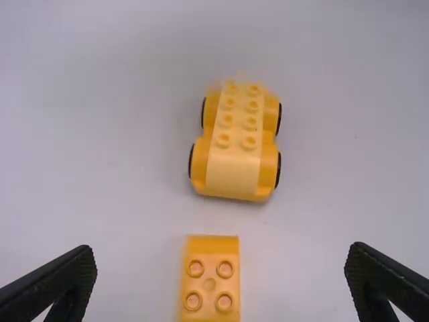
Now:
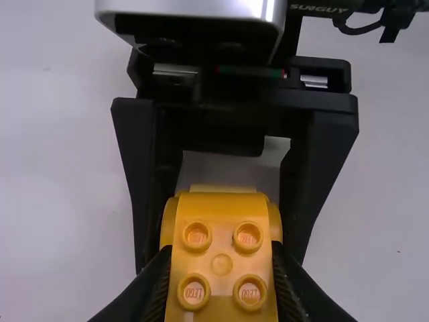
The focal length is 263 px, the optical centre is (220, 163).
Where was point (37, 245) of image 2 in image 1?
[123, 131]
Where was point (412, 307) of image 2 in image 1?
[365, 164]
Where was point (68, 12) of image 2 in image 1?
out of view
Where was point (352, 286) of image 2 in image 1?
[326, 153]
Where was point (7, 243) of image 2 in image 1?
[105, 130]
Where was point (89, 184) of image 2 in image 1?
[151, 99]
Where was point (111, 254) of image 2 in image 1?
[170, 135]
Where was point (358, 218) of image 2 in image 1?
[335, 118]
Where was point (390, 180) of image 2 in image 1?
[361, 97]
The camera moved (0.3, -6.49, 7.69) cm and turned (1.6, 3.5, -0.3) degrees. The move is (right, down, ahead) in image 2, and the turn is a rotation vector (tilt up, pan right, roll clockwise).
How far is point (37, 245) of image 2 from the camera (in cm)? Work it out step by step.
Match in image 1: (123, 131)
Lens distortion: small
Corrected for the turn = (123, 131) rotated by (-1.6, -3.5, 0.3) degrees = (105, 137)
Shift in y = 137 − 245 = -108 px
Pixels from centre = 137 − 163 = -26 px
Depth = (focal length × move down − pixels from centre × move ahead) / shift = (263 × (-6.49) − (-26) × 7.69) / (-108) = (-1706.87 − (-199.94)) / (-108) = -1506.93 / (-108) = 14.0 cm
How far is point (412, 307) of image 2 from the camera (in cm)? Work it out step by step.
Match in image 1: (365, 164)
Lens distortion: small
Corrected for the turn = (365, 164) rotated by (-1.6, -3.5, 0.3) degrees = (345, 172)
Shift in y = 172 − 307 = -135 px
Pixels from centre = 172 − 163 = 9 px
Depth = (focal length × move down − pixels from centre × move ahead) / shift = (263 × (-6.49) − 9 × 7.69) / (-135) = (-1706.87 − 69.21) / (-135) = -1776.08 / (-135) = 13.2 cm
